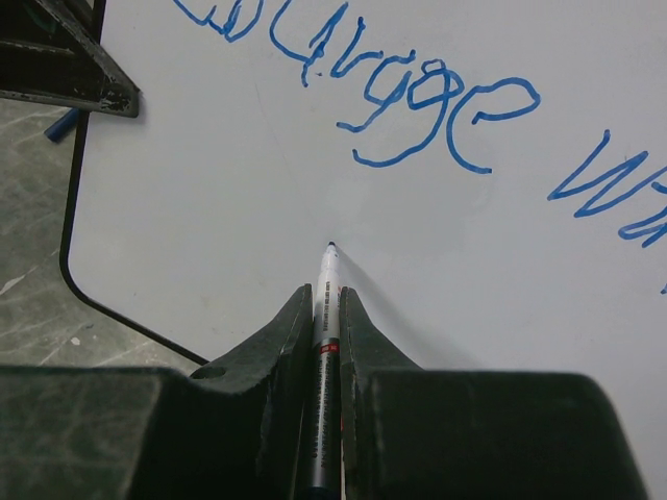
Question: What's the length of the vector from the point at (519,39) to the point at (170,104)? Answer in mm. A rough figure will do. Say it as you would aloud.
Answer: one hundred sixty millimetres

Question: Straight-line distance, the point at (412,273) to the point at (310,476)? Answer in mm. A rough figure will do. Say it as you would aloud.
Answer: one hundred thirty-one millimetres

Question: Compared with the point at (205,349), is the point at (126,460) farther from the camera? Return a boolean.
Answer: false

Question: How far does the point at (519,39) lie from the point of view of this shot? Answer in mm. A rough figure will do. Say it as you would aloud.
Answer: one hundred sixty millimetres

